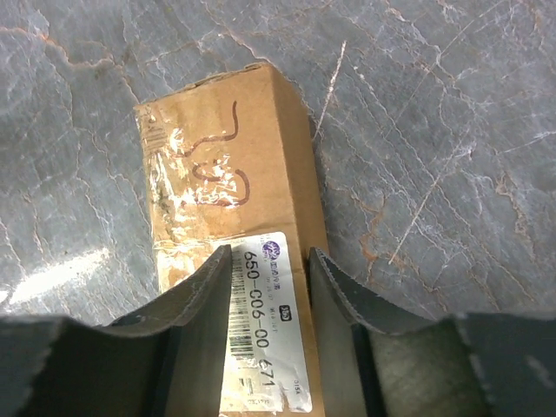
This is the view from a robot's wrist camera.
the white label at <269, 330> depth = 143 mm
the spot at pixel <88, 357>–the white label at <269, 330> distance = 116 mm
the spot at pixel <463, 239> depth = 195 mm
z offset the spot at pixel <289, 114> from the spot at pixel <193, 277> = 59 mm
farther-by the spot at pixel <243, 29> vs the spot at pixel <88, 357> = 200 mm
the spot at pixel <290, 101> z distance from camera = 172 mm
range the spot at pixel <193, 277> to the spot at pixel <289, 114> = 96 mm
